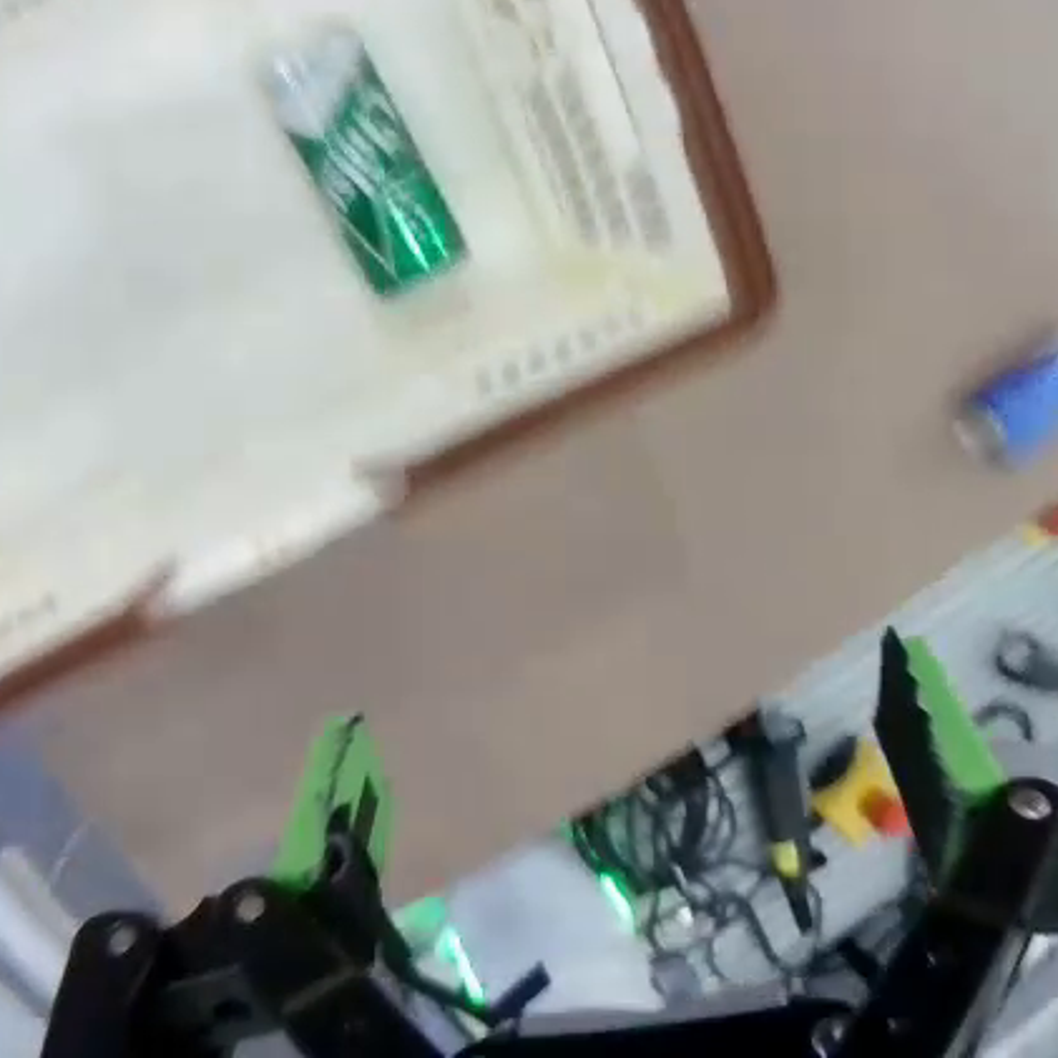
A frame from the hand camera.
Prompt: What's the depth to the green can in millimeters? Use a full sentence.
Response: The camera's distance to the green can comes out to 394 mm.

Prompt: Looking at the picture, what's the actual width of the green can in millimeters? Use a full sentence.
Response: The estimated width of the green can is 49 mm.

